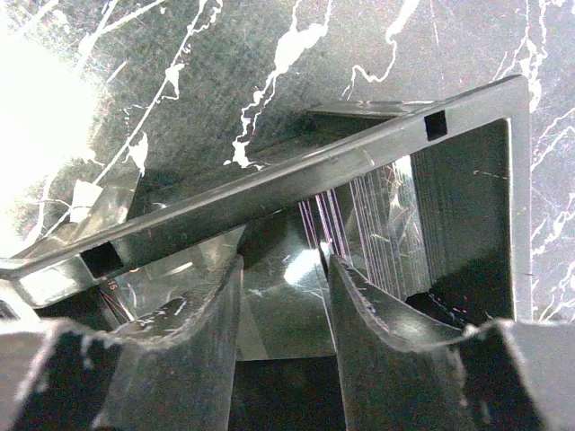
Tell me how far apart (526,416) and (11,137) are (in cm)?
16.4

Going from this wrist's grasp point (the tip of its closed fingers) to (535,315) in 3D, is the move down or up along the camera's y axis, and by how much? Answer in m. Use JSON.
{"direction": "down", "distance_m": 0.056}

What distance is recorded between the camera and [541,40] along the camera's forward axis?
19.5 cm

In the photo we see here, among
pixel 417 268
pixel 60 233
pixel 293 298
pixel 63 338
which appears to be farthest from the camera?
pixel 417 268

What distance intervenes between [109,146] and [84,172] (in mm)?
14

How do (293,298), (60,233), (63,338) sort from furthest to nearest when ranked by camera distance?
1. (293,298)
2. (60,233)
3. (63,338)

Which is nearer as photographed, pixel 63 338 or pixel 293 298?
pixel 63 338

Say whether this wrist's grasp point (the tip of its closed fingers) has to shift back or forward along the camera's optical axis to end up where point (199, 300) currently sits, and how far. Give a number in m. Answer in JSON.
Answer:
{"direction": "back", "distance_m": 0.054}

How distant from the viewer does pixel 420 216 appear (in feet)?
0.622

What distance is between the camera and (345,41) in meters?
0.158

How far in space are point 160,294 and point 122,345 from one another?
123 mm

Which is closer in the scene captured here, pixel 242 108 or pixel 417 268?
pixel 242 108

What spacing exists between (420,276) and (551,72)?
14.2 centimetres

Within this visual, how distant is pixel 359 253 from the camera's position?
0.605 feet

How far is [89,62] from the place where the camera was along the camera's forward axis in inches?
5.07

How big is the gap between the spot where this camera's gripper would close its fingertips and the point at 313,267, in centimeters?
3.1

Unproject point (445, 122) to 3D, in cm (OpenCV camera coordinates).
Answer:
(4.4, -2.7, 9.9)

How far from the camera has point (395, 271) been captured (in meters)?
0.199

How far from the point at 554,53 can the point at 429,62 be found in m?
0.088

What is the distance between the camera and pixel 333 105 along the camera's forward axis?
0.153 meters

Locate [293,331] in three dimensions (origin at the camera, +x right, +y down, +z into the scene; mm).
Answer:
(1, 60, 187)

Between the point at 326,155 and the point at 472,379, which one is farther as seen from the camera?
the point at 326,155

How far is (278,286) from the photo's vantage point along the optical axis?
6.90 inches

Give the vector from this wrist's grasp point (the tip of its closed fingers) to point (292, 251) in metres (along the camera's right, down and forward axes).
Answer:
(0.002, -0.004, 0.022)

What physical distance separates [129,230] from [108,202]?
5.6 centimetres

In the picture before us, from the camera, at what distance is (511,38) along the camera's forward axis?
18.8 centimetres

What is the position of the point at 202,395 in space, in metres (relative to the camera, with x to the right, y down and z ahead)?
(-0.018, 0.037, 0.073)
